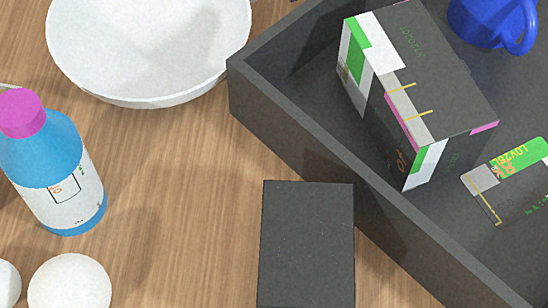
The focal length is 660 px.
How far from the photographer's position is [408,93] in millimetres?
501

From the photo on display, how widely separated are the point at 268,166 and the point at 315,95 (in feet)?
0.269

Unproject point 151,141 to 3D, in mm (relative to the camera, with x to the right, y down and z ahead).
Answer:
(-105, -10, 564)

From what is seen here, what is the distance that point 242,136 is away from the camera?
1.865 ft

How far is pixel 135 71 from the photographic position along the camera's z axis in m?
0.596

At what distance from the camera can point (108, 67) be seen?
0.596 metres

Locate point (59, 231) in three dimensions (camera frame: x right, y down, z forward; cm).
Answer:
(-16.6, 6.0, 51.2)

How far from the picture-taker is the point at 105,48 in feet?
1.988

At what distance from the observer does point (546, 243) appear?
519 millimetres

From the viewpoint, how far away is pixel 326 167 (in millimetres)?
499

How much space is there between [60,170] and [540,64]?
431 millimetres

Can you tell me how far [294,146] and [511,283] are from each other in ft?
0.642

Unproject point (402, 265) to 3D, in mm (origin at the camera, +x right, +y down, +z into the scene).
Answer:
(98, 85, 506)

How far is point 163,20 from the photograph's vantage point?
62.5 centimetres

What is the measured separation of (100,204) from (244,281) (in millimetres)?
127

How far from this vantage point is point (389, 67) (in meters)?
0.512
